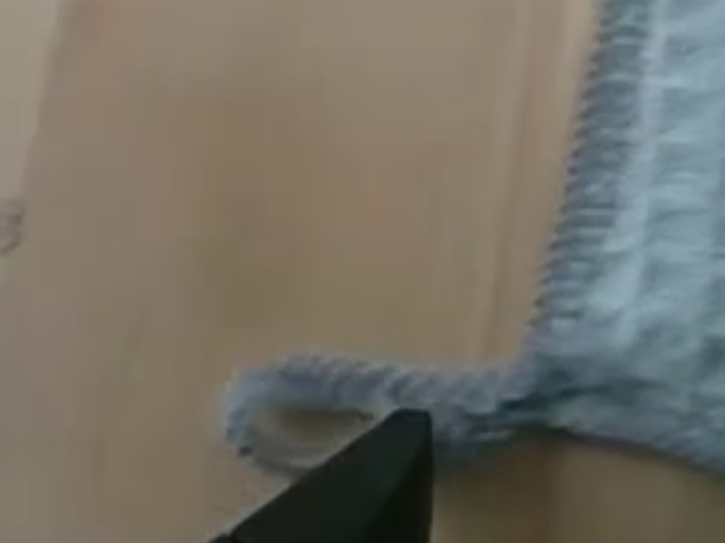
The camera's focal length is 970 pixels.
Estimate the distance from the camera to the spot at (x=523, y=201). 115 mm
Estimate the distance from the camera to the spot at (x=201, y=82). 122 mm
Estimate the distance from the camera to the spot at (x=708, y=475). 109 mm
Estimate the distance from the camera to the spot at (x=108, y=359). 118 mm
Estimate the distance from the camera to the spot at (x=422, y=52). 119 mm
